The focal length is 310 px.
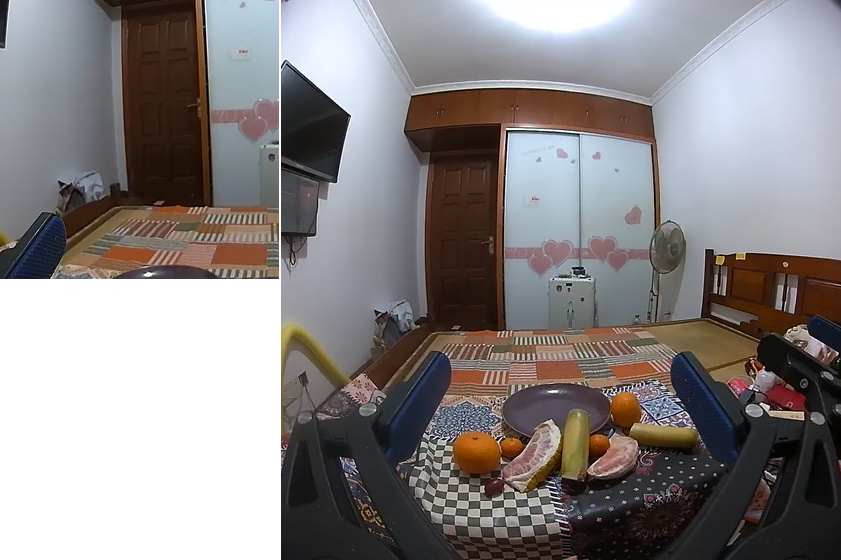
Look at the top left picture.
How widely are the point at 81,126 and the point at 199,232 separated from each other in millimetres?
1618

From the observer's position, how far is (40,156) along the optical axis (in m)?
2.05

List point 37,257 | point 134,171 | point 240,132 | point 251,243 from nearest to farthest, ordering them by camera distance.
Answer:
point 37,257 < point 251,243 < point 240,132 < point 134,171

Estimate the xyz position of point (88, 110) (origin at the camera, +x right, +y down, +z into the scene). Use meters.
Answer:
(-0.445, -0.247, 2.706)

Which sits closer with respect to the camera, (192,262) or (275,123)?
(192,262)

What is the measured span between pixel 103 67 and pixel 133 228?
199.7 cm

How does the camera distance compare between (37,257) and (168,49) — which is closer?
(37,257)

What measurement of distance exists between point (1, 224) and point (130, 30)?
7.480 ft

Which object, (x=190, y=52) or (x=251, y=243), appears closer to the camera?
(x=251, y=243)

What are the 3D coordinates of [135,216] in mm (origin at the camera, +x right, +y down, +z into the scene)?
(-26, 372, 1494)

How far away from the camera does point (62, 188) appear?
2.23 meters

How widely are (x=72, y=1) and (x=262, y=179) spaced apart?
203.0 centimetres

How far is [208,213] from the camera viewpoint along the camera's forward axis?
143.5 centimetres

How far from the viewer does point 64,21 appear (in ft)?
7.59

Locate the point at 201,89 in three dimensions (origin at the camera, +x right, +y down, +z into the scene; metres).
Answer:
(0.457, -0.372, 2.270)

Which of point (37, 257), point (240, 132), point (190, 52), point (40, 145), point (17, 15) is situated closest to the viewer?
point (37, 257)

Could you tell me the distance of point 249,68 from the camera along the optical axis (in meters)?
2.18

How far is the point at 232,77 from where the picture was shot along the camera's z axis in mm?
2233

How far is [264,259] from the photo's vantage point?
89.2 cm

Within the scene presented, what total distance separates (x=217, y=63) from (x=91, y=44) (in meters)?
1.19

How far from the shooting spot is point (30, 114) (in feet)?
6.43

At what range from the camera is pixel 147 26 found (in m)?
3.04

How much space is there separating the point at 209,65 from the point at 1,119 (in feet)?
5.00
